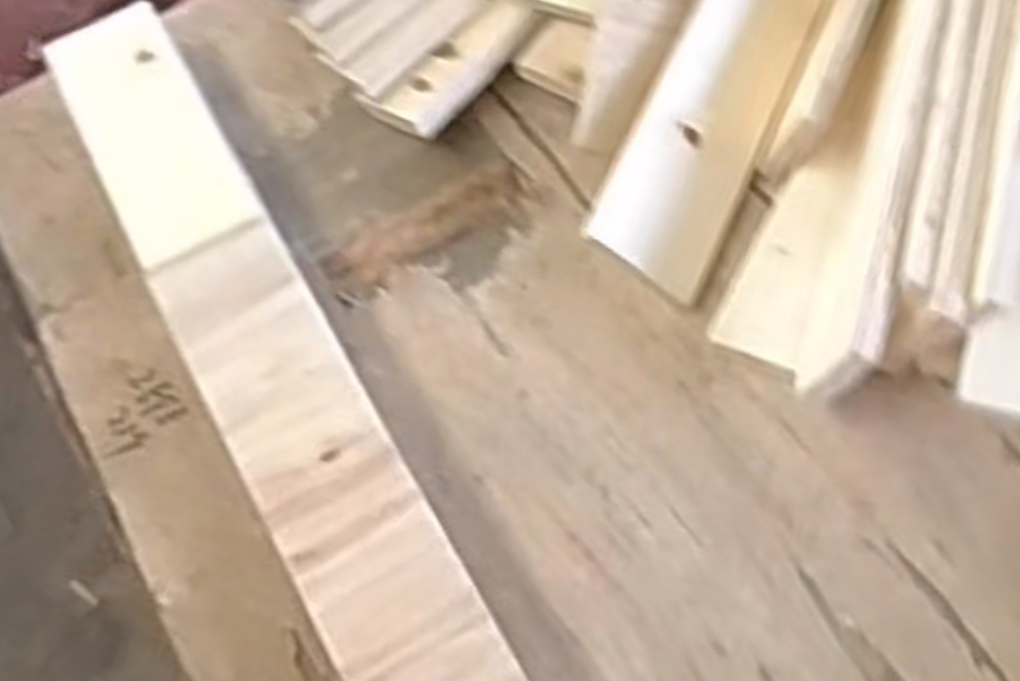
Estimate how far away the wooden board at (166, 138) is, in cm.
80.9
